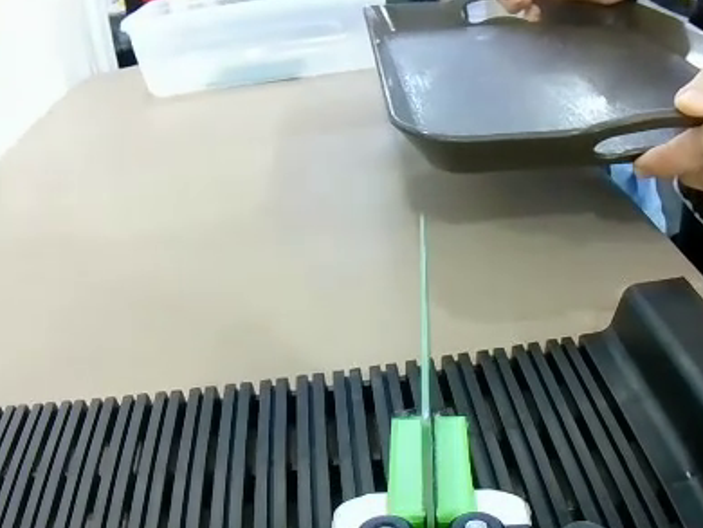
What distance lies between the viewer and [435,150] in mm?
332

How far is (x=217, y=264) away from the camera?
39.9 cm

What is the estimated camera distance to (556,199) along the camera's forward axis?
0.426 m

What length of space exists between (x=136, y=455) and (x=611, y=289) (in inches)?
9.81

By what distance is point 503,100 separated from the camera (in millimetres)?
406

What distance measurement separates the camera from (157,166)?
566 mm

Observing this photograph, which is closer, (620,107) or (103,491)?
(103,491)

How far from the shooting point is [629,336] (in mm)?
260

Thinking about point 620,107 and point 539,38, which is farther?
point 539,38

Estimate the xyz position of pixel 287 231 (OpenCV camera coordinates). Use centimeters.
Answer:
(-4.2, -2.1, 42.7)

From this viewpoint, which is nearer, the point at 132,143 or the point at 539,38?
the point at 539,38

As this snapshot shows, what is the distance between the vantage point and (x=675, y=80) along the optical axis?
402 millimetres

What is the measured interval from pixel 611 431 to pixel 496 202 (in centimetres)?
22.3

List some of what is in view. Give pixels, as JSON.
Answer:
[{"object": "PCB", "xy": [426, 348]}]

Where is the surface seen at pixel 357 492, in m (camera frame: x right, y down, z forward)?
(0.001, 0.083, 0.227)

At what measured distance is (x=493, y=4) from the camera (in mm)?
589

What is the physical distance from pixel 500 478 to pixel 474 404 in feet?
0.136

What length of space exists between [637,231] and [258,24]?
1.654ft
